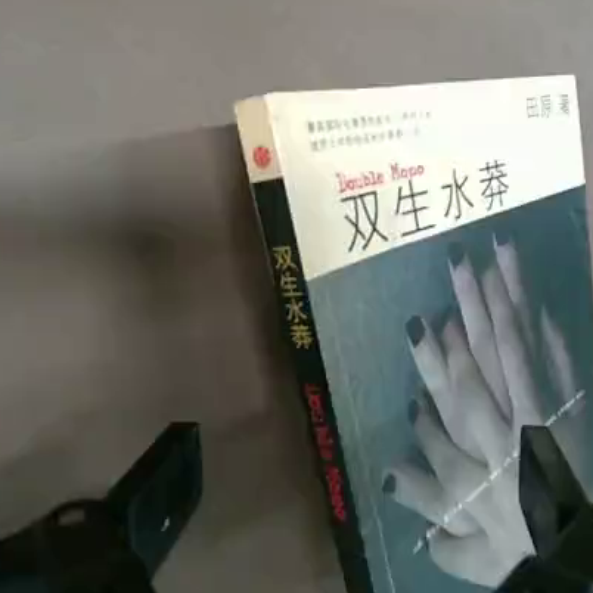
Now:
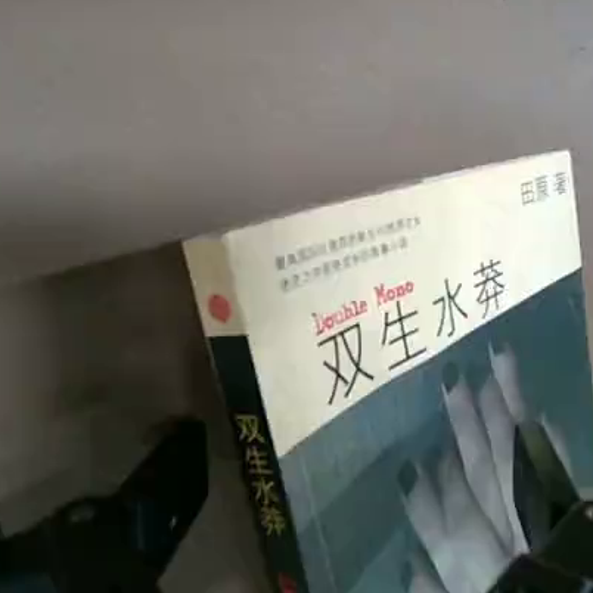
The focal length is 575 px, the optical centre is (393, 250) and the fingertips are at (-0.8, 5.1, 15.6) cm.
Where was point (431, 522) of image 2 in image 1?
[436, 371]
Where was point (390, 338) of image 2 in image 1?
[402, 209]
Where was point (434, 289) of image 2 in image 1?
[443, 176]
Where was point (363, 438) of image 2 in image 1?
[378, 288]
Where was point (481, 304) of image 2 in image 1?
[486, 198]
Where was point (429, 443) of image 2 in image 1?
[436, 307]
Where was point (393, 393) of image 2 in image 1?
[405, 256]
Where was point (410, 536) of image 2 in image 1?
[417, 378]
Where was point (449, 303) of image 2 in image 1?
[456, 190]
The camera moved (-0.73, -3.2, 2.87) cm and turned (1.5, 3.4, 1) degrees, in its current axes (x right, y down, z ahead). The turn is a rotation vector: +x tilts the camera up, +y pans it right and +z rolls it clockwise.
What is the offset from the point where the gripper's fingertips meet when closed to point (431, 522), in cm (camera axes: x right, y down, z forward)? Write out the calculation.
Same point in image 1: (436, 371)
Lens distortion: small
Without the rotation = (436, 371) rotated by (-1.5, -3.4, -1) degrees = (404, 386)
Disparity in y = 386 - 522 = -136 px
Pixels from centre = 386 - 250 = 136 px
Depth = (focal length * move down - pixels from centre * move ahead) / disparity = (575 * (-3.2) - 136 * 2.87) / (-136) = (-1840 - 390.32) / (-136) = -2230.32 / (-136) = 16.4 cm
Right of the camera = (x - centre x) * depth / focal length = (431 - 393) * 16.4 / 575 = 1.1 cm
Down from the camera = (y - centre y) * depth / focal length = (522 - 250) * 16.4 / 575 = 7.8 cm
From the fingertips = (right, down, depth) - fingertips = (1.1, 7.8, 16.4) - (-0.8, 5.1, 15.6) = (1.9, 2.7, 0.8) cm
Would the fingertips close on that exact spot? no
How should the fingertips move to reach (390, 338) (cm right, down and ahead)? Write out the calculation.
Same point in image 1: (402, 209)
Lens distortion: small
Without the rotation = (402, 209) rotated by (-1.5, -3.4, -1) degrees = (367, 224)
Disparity in y = 224 - 338 = -114 px
Pixels from centre = 224 - 250 = -26 px
Depth = (focal length * move down - pixels from centre * move ahead) / disparity = (575 * (-3.2) - (-26) * 2.87) / (-114) = (-1840 - (-74.62)) / (-114) = -1765.38 / (-114) = 15.5 cm
Right of the camera = (x - centre x) * depth / focal length = (390 - 393) * 15.5 / 575 = -0.1 cm
Down from the camera = (y - centre y) * depth / focal length = (338 - 250) * 15.5 / 575 = 2.4 cm
From the fingertips = (right, down, depth) - fingertips = (-0.1, 2.4, 15.5) - (-0.8, 5.1, 15.6) = (0.7, -2.7, -0.1) cm
Would the fingertips close on that exact spot? no
